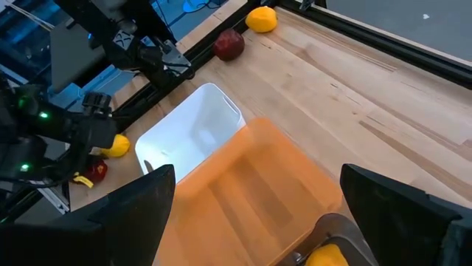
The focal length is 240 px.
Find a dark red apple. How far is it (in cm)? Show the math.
Location: (228, 46)
Opposite edges: (220, 59), (238, 32)
Apparent size = sqrt((238 - 220)^2 + (59 - 32)^2) = 32 px
Actual size: about 7.4 cm
Depth = focal length * actual size / apparent size = 240 * 7.4 / 32 = 55.5 cm
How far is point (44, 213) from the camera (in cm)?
59.6
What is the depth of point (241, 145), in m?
0.417
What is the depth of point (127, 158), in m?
0.572
